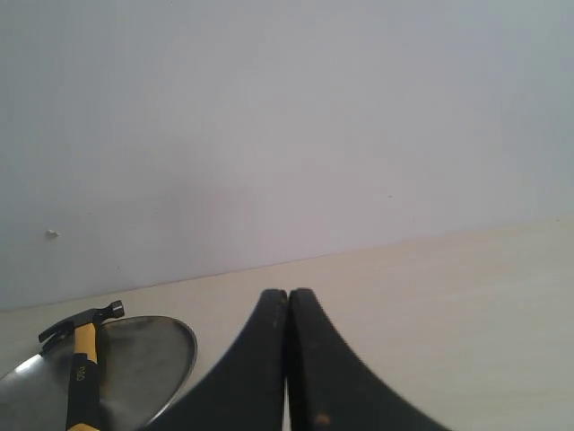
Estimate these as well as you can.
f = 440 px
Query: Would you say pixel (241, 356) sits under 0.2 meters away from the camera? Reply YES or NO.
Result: YES
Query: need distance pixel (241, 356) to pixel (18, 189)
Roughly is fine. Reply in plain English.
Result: The estimated distance from pixel (18, 189) to pixel (241, 356) is 0.75 meters.
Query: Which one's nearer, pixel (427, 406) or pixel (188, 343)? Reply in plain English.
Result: Depth-wise, of pixel (427, 406) and pixel (188, 343), the nearer is pixel (427, 406).
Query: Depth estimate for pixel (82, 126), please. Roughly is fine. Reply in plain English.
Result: The range from the camera to pixel (82, 126) is 0.67 meters.
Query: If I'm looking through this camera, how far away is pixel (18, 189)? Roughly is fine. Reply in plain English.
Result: In camera coordinates, pixel (18, 189) has a depth of 0.70 meters.
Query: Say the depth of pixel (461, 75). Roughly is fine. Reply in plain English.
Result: The z-distance from the camera to pixel (461, 75) is 0.63 meters.
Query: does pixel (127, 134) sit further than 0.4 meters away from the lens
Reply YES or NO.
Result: YES
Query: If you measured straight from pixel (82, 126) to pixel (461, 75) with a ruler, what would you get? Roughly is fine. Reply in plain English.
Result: Pixel (461, 75) lies at a distance from pixel (82, 126) of about 0.56 meters.
